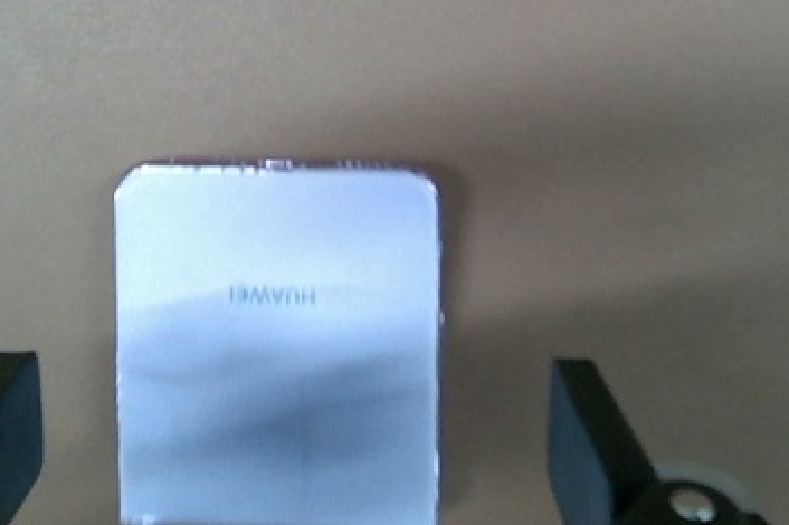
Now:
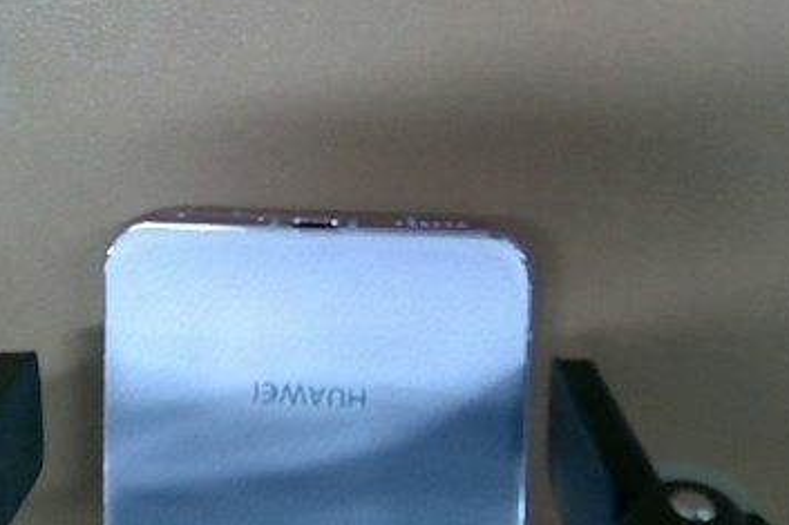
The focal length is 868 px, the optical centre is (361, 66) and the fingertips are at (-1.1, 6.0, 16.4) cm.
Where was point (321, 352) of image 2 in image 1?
[280, 264]
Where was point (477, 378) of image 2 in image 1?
[399, 281]
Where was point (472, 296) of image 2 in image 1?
[394, 217]
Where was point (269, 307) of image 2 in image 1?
[240, 229]
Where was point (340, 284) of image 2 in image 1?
[294, 211]
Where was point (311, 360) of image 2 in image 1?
[273, 270]
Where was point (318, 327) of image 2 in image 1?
[277, 245]
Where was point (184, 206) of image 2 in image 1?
[174, 154]
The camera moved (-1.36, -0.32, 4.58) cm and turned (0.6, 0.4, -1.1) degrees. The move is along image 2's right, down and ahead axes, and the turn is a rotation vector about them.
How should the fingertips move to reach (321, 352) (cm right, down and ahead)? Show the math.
Same point in image 1: (280, 264)
Lens distortion: small
Without the rotation = (280, 264) rotated by (-0.6, -0.4, 1.1) degrees = (270, 272)
Parallax in y = 272 - 352 = -80 px
Pixels from centre = 272 - 66 = 206 px
Depth = (focal length * move down - pixels from centre * move ahead) / parallax = (868 * (-0.32) - 206 * 4.58) / (-80) = (-277.76 - 943.48) / (-80) = -1221.24 / (-80) = 15.3 cm
Right of the camera = (x - centre x) * depth / focal length = (321 - 361) * 15.3 / 868 = -0.7 cm
Down from the camera = (y - centre y) * depth / focal length = (352 - 66) * 15.3 / 868 = 5.0 cm
Offset = (right, down, depth) - fingertips = (-0.7, 5.0, 15.3) - (-1.1, 6.0, 16.4) = (0.4, -1.0, -1.1) cm
Between the fingers? maybe
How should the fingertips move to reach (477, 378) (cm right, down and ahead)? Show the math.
Same point in image 1: (399, 281)
Lens distortion: small
Without the rotation = (399, 281) rotated by (-0.6, -0.4, 1.1) degrees = (389, 291)
Parallax in x = 389 - 477 = -88 px
Pixels from centre = 389 - 361 = 28 px
Depth = (focal length * move right - pixels from centre * move ahead) / parallax = (868 * (-1.36) - 28 * 4.58) / (-88) = (-1180.48 - 128.24) / (-88) = -1308.72 / (-88) = 14.9 cm
Right of the camera = (x - centre x) * depth / focal length = (477 - 361) * 14.9 / 868 = 2.0 cm
Down from the camera = (y - centre y) * depth / focal length = (378 - 66) * 14.9 / 868 = 5.4 cm
Offset = (right, down, depth) - fingertips = (2.0, 5.4, 14.9) - (-1.1, 6.0, 16.4) = (3.1, -0.6, -1.5) cm
Between the fingers? maybe
